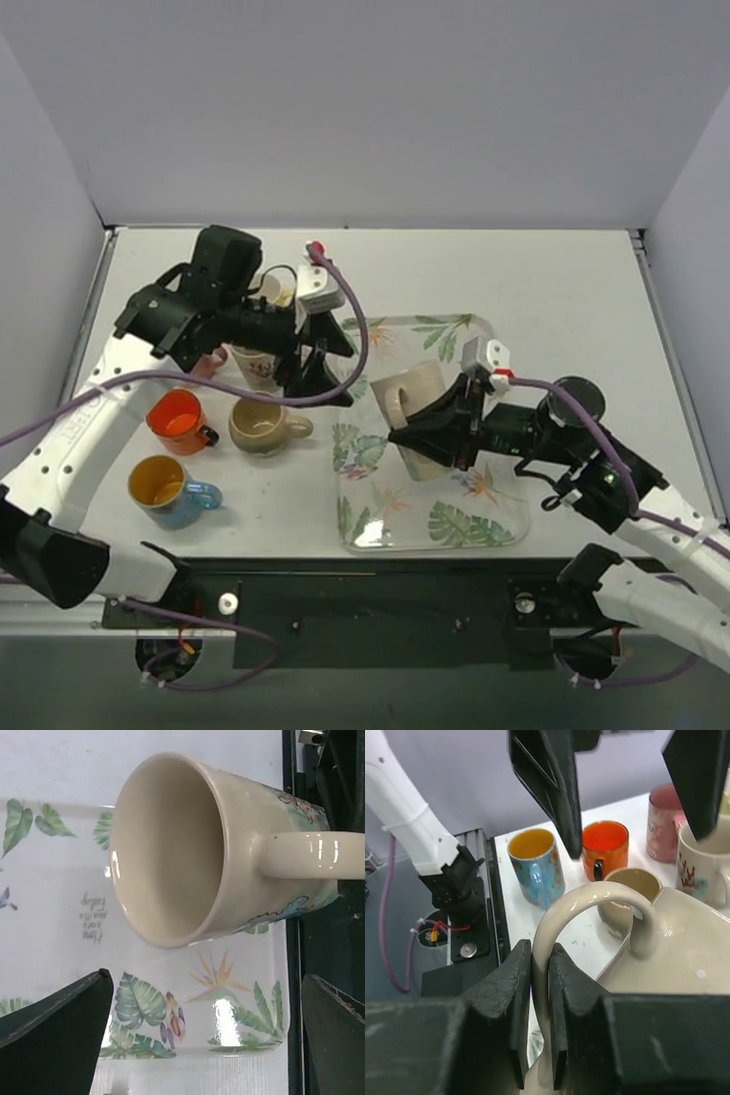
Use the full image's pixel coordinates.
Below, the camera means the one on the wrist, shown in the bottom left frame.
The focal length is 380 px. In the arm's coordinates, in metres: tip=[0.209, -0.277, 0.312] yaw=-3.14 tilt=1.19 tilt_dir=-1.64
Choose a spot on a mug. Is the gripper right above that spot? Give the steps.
Mug: at (200, 849)
Spot straight below the gripper: (170, 1028)
Error right in the picture: about 0.000 m
Error up in the picture: about 0.081 m
Picture right, in the arm's axes = (cos(yaw), sin(yaw)) = (cos(-3.14), sin(-3.14)) = (-1.000, -0.002)
Picture up, in the arm's axes = (-sin(yaw), cos(yaw)) = (0.002, -1.000)
Move = error right * picture right + error up * picture up = 0.000 * (-1.000, -0.002) + 0.081 * (0.002, -1.000) = (0.000, -0.081) m
Goal = tip + move = (0.209, -0.277) + (0.000, -0.081) = (0.209, -0.358) m
Length of the move = sqrt(0.000^2 + (-0.081)^2) = 0.081 m
Lined up (within 0.02 m)? 0.081 >= 0.02, so no
